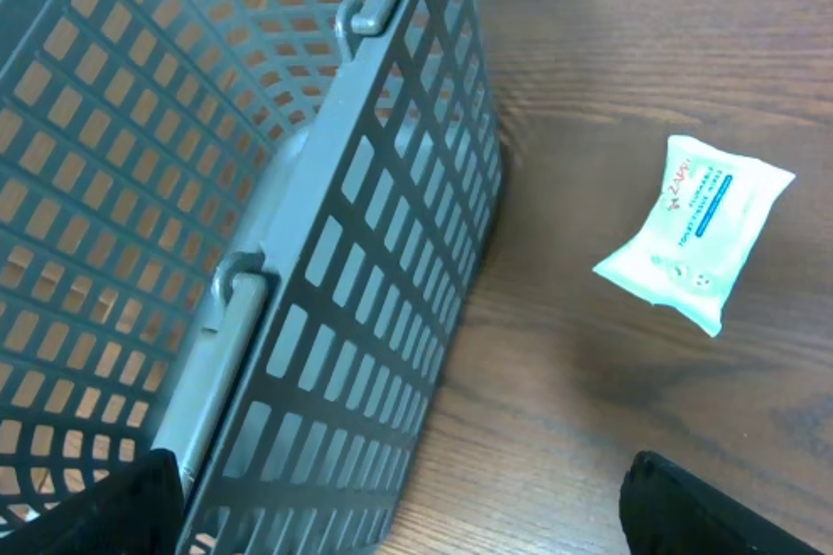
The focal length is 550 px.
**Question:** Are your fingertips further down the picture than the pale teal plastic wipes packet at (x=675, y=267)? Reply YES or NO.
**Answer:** YES

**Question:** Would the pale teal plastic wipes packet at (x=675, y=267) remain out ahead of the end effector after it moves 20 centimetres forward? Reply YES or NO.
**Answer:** YES

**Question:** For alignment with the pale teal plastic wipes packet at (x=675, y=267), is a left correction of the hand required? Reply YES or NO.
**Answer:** NO

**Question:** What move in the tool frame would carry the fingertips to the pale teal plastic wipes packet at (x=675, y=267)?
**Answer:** right: 18.6 centimetres, down: 7.6 centimetres and forward: 26.3 centimetres

